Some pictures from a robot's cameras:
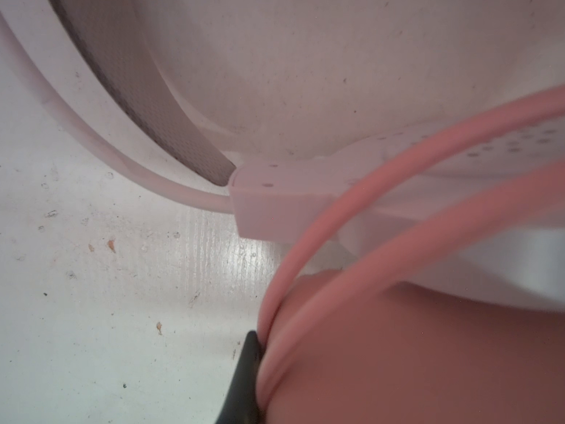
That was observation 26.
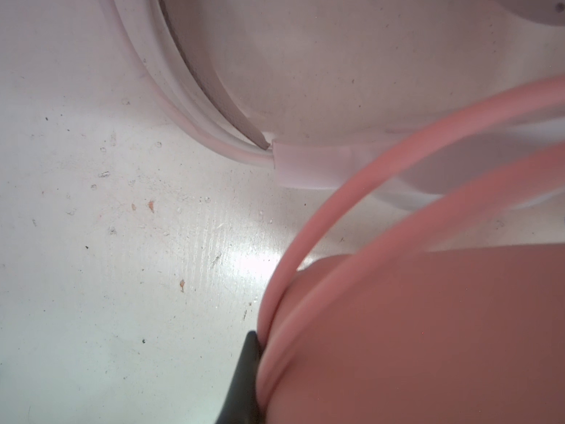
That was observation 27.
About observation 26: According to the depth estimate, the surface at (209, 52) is 10.8 centimetres from the camera.
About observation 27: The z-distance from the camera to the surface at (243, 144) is 15.8 centimetres.
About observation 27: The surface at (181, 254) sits 17.9 centimetres from the camera.
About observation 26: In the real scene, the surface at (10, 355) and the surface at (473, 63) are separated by 33.0 centimetres, point to point.
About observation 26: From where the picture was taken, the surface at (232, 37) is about 10.7 centimetres away.
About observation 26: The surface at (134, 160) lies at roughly 12.1 centimetres from the camera.
